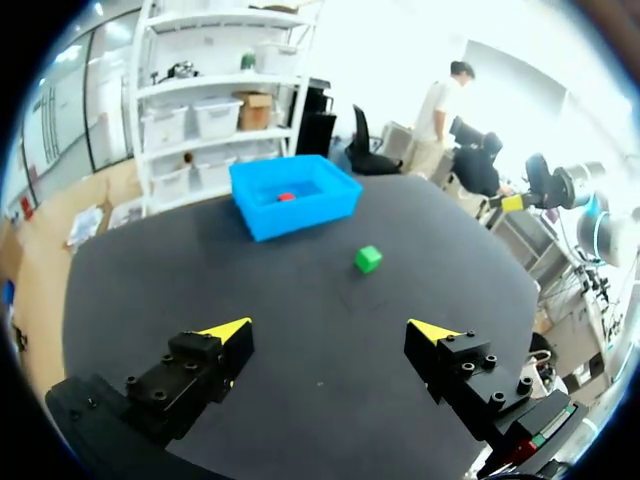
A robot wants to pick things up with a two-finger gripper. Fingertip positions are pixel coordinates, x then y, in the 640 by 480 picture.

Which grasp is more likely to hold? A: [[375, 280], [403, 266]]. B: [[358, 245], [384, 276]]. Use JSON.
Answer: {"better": "B", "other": "misses"}

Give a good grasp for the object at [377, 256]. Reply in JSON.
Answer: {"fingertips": [[352, 248], [382, 276]]}

